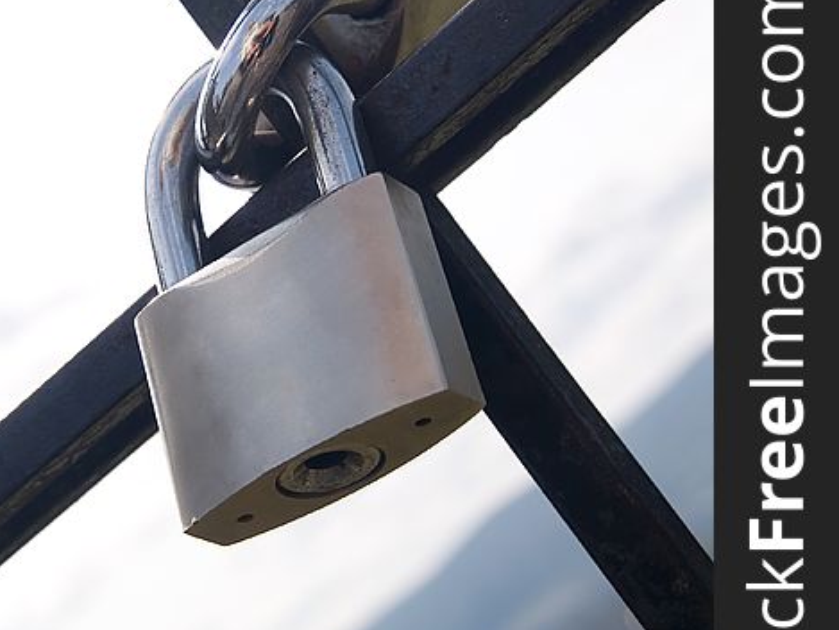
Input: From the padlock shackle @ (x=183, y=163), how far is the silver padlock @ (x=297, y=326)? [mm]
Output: 50 mm
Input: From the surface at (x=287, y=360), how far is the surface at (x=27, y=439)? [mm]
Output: 50 mm
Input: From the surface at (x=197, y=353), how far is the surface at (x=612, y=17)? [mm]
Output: 71 mm
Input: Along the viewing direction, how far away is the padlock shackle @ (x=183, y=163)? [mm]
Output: 400 mm
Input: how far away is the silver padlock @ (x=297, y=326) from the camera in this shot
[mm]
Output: 358 mm
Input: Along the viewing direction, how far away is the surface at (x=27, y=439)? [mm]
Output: 389 mm
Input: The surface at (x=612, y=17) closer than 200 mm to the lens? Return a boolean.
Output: False
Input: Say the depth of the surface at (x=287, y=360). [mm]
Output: 357 mm
